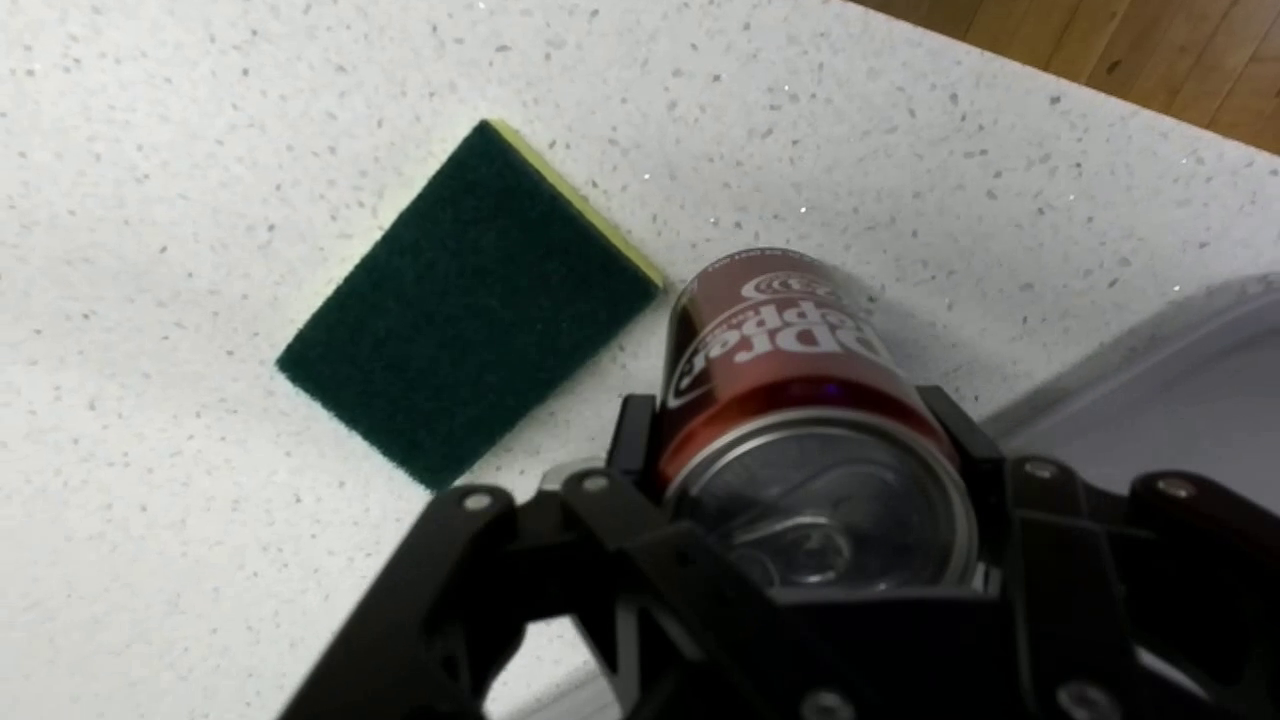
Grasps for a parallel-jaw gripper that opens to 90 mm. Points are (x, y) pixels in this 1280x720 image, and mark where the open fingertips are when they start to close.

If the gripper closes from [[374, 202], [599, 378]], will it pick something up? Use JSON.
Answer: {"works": true}

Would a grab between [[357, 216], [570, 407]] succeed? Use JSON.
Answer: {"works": true}

